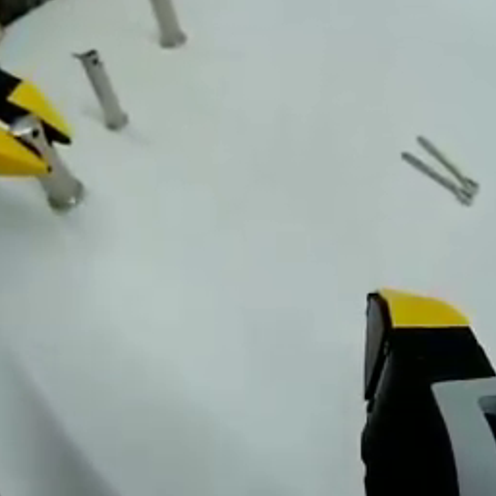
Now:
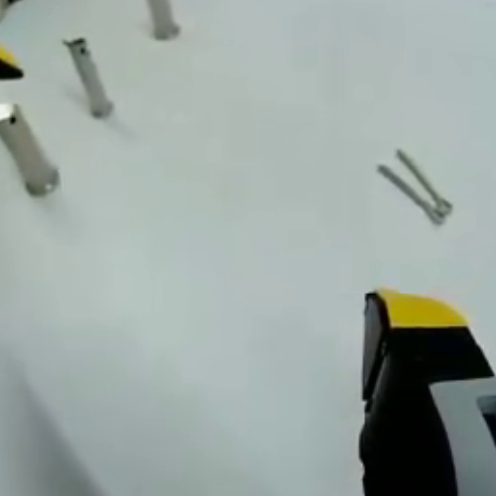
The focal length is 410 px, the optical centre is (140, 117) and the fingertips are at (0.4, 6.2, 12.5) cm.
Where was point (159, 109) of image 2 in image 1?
[171, 116]
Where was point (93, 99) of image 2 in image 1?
[108, 111]
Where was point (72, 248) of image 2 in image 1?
[90, 259]
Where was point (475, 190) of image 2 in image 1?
out of view
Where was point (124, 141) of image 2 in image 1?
[140, 150]
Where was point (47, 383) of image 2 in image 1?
[56, 390]
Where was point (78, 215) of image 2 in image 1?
[97, 226]
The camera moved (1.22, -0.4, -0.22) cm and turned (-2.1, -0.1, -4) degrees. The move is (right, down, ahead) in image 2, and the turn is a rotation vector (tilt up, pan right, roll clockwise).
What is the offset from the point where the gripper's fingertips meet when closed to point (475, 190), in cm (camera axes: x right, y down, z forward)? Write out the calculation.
Match in image 1: out of view, so can't triangulate
Depth by eye ~ 17.3 cm
Right of the camera ~ 19.0 cm
Down from the camera ~ 4.1 cm
From the fingertips = (right, down, depth) - fingertips = (19.0, 4.1, 17.3) - (0.4, 6.2, 12.5) = (18.6, -2.1, 4.8) cm
Between the fingers? no
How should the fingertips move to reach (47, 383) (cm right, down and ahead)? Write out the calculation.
Match in image 1: (56, 390)
Lens distortion: too large to triangulate
Depth by eye ~ 16.1 cm
Right of the camera ~ -4.4 cm
Down from the camera ~ 12.6 cm
From the fingertips = (right, down, depth) - fingertips = (-4.4, 12.6, 16.1) - (0.4, 6.2, 12.5) = (-4.8, 6.4, 3.6) cm
Between the fingers? no
